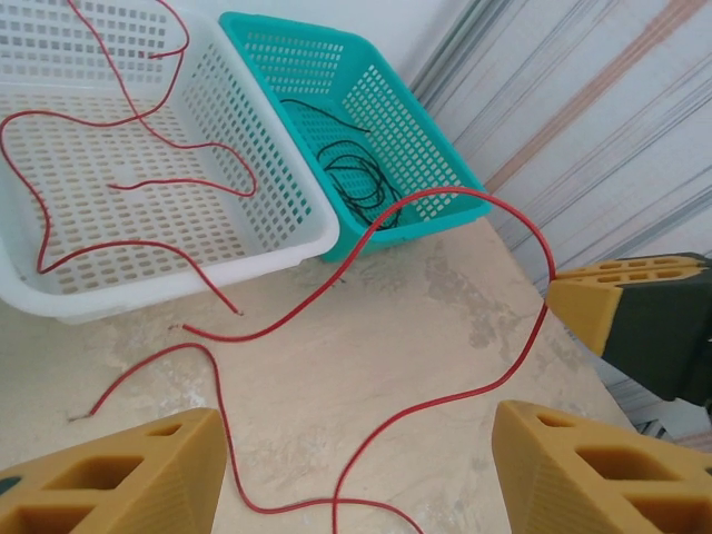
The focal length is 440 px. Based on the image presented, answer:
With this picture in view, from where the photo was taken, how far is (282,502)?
353 mm

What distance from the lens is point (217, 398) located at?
14.70 inches

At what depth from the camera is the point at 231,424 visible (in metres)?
0.368

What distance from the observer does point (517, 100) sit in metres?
0.757

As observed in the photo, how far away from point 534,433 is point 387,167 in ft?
2.052

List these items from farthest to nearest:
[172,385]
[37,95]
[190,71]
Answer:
[190,71], [37,95], [172,385]

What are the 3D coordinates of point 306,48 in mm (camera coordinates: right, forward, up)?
(-65, 620, 310)

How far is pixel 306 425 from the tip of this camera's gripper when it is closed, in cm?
32.9

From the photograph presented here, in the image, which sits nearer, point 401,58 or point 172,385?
point 172,385

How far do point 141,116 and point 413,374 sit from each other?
1.375 ft

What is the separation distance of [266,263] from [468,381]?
317 mm

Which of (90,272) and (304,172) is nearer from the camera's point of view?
(90,272)

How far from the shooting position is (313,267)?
1.664 feet

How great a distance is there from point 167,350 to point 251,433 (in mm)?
102

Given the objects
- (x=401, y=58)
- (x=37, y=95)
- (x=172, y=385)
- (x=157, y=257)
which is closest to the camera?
(x=172, y=385)

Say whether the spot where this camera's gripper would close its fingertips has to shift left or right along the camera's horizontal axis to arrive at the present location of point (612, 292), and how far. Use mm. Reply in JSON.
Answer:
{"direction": "right", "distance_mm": 117}

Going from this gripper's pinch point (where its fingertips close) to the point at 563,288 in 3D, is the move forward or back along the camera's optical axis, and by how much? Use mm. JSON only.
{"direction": "forward", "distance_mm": 125}

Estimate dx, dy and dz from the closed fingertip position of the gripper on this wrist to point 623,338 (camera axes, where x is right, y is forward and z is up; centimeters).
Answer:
(12.3, 10.3, 0.0)

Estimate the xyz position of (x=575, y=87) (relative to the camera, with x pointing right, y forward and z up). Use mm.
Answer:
(358, 685, 282)

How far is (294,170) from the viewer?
0.431 m

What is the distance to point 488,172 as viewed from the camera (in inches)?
32.42

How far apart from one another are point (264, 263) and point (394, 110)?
0.411 meters

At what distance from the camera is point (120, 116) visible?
478 millimetres

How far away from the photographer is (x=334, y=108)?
705mm

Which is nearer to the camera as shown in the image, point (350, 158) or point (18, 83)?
point (18, 83)

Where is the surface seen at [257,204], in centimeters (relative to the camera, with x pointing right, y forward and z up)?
(-10.1, 46.5, 6.4)

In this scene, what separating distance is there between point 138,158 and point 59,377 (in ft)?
0.791
